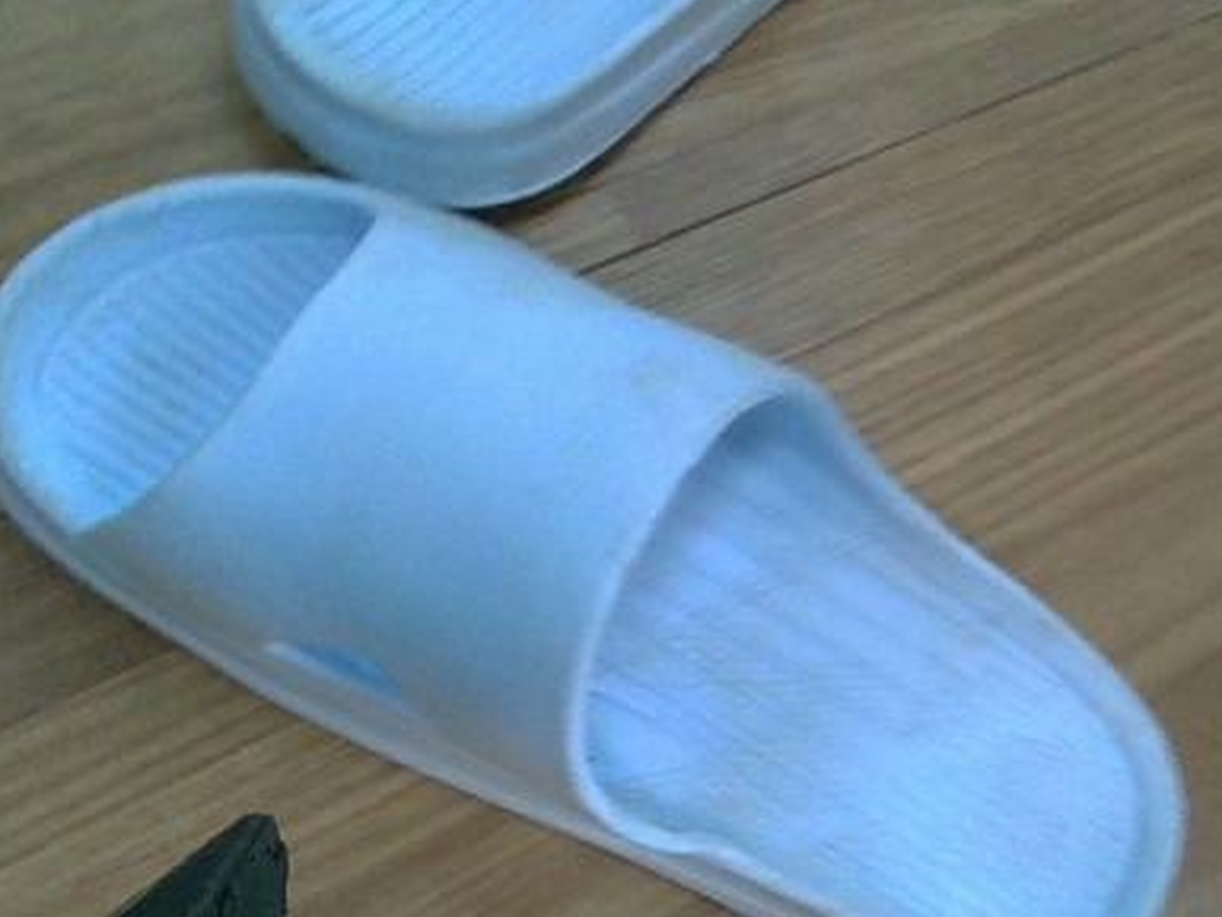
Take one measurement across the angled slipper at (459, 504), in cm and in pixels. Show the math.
True size ≈ 24.0 cm
Endpoints: (0, 289), (1182, 842)
Size in pixels = √((1182 - 0)² + (842 - 289)²) = 1305 px
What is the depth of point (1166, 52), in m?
0.333
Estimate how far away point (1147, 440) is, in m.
0.302
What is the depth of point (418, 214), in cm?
22.1
